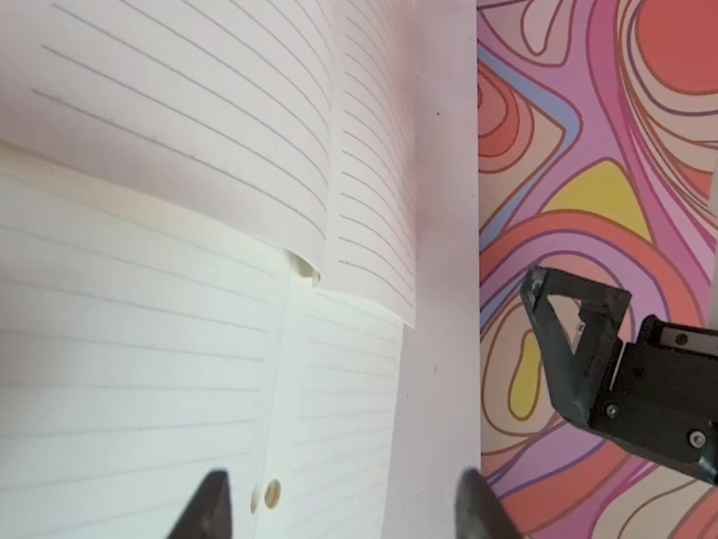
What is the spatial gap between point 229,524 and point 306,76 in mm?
142

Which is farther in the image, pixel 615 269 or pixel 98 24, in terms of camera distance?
pixel 615 269

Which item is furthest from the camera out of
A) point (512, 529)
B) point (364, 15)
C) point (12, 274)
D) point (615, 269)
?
point (615, 269)

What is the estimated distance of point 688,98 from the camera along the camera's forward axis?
0.643 m

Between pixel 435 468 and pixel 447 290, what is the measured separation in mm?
127

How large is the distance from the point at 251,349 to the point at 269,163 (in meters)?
0.054

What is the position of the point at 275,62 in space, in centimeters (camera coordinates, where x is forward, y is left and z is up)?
(17.6, 2.6, 6.1)

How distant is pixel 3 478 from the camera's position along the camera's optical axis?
112 millimetres

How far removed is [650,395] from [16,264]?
0.282m

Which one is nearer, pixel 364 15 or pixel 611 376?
pixel 364 15

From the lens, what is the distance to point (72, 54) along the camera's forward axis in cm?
11.2

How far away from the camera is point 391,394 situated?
33.5cm

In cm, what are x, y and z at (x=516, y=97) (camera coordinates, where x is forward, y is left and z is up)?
(70.4, -19.1, 19.9)

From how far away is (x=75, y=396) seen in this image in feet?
0.412

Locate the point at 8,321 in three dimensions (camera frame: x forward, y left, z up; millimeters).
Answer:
(109, 64, -8)

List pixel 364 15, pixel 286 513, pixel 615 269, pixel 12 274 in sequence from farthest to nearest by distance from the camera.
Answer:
1. pixel 615 269
2. pixel 364 15
3. pixel 286 513
4. pixel 12 274

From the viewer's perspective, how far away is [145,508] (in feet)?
0.488

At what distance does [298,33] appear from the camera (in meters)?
0.191

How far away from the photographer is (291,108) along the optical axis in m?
0.189

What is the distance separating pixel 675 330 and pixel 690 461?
0.066 m

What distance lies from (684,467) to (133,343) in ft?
0.796

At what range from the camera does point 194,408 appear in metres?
0.161

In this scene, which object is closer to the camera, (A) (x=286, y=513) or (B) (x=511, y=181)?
(A) (x=286, y=513)
